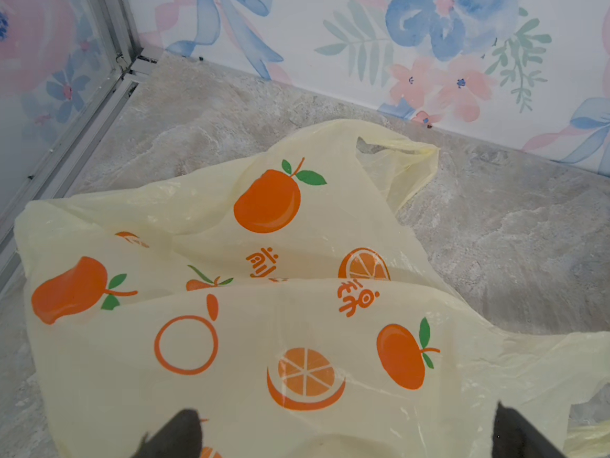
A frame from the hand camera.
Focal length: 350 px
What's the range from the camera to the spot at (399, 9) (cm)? 39.8 cm
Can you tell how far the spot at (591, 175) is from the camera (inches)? 18.8 in
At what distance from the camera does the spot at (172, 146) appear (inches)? 16.0 in
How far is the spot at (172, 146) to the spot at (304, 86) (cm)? 20.2 cm
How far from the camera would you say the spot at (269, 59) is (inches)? 19.1 in
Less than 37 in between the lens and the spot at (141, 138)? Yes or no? yes
